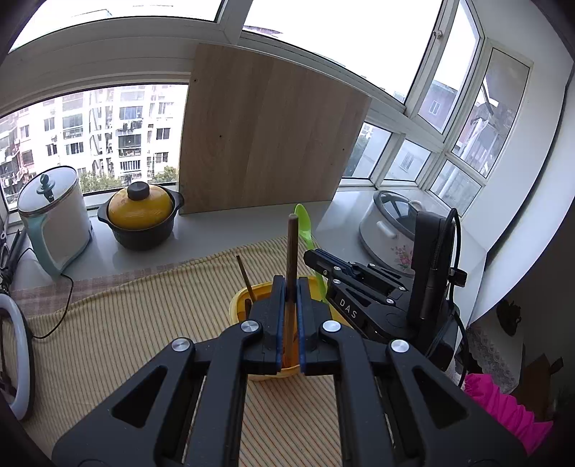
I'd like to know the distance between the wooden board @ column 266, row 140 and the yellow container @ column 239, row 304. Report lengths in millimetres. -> 394
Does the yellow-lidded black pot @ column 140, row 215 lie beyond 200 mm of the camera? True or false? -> true
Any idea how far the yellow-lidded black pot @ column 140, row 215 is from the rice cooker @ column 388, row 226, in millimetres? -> 558
